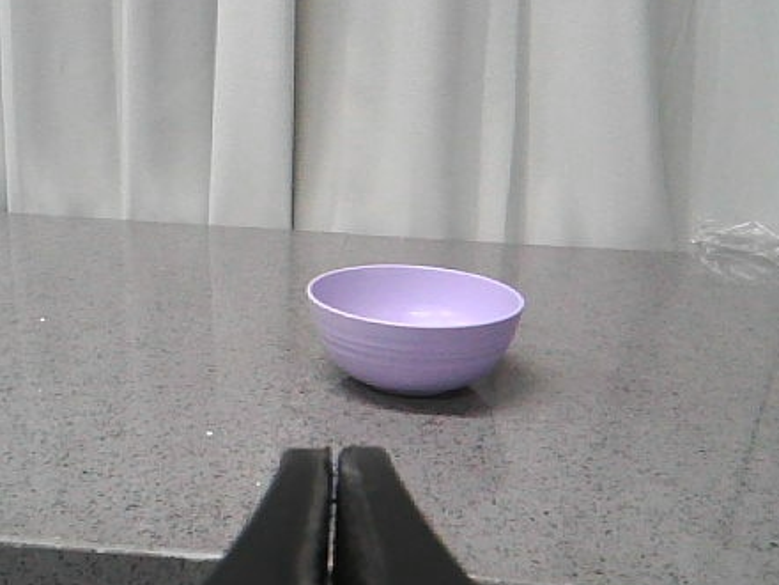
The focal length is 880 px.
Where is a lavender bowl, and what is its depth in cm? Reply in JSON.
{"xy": [406, 328], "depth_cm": 48.2}
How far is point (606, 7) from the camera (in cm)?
90.0
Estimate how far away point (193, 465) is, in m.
0.441
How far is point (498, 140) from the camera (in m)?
0.951
